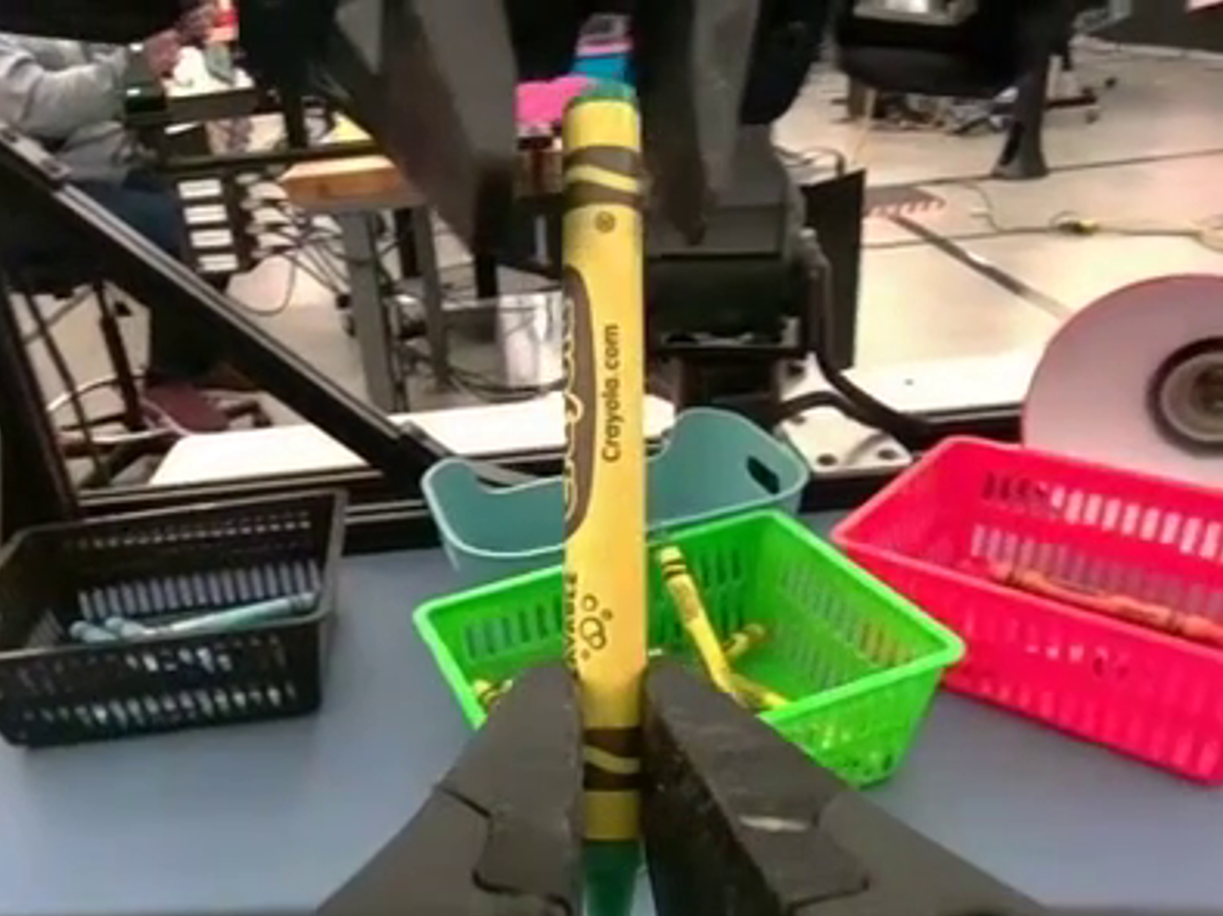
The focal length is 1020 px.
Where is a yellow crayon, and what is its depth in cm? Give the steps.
Position in the image: (606, 622)
Opposite edges: (602, 85), (608, 839)
Apparent span = √((608 − 602)² + (839 − 85)²) = 754 px
Real span ≈ 7.9 cm
Distance = focal length × real span / apparent span = 1020 × 7.9 / 754 = 10.7 cm
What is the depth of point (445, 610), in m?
0.37
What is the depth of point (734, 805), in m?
0.07
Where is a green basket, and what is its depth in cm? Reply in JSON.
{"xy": [845, 700], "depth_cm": 30.2}
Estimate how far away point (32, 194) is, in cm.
44.8
